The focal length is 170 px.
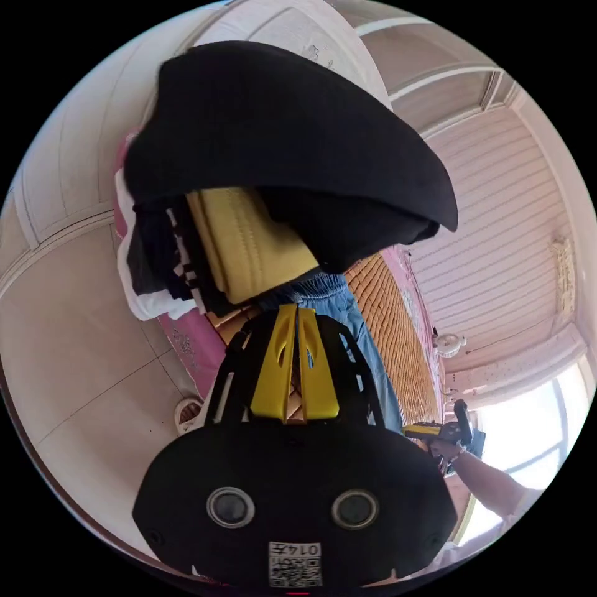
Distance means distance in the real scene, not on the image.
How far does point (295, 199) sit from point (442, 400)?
6.670 feet

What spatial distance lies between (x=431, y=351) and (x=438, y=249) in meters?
1.22

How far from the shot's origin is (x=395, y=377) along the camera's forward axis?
0.50 meters

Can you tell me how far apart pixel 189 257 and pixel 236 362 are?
101 millimetres

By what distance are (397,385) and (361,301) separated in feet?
1.03

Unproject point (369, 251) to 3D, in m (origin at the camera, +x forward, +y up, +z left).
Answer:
(0.096, 0.031, -0.040)

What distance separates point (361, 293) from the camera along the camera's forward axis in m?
0.50

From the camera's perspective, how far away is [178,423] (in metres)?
0.44

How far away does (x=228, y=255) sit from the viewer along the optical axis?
0.09 m

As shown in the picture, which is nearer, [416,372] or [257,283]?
[257,283]

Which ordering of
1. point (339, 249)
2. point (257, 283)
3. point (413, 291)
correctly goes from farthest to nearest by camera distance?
point (413, 291) > point (257, 283) > point (339, 249)

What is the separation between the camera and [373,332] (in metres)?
0.46

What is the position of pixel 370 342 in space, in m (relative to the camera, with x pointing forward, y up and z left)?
(0.385, -0.087, -0.162)

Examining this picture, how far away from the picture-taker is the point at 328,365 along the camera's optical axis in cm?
7.8

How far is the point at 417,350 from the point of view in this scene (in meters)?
0.83

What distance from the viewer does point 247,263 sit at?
0.332 ft

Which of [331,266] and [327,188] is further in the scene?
[331,266]

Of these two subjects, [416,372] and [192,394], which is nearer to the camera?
[192,394]

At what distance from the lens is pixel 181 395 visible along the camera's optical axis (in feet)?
1.70

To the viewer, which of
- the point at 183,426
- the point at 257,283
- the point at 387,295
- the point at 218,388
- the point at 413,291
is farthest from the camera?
the point at 413,291

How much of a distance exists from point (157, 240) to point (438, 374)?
2.00 metres

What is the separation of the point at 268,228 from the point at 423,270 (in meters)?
2.31

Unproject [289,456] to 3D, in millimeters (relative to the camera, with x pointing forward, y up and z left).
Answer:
(41, -46, 3)
